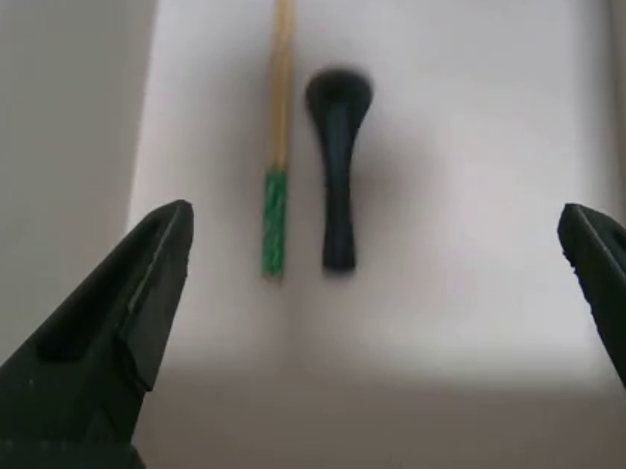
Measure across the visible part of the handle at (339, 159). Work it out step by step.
Actual size ≈ 13.5 cm
Endpoints: (339, 70), (339, 271)
Apparent size = 271 - 70 = 201 px
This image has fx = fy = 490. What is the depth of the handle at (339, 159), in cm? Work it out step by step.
Distance from the camera = focal length * actual size / apparent size = 490 * 13.5 / 201 = 32.9 cm
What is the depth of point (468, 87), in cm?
33.4
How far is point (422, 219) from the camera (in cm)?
33.0
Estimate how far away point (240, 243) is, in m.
0.322
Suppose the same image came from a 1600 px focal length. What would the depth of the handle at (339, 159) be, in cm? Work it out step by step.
Distance from the camera = focal length * actual size / apparent size = 1600 * 13.5 / 201 = 107.5 cm
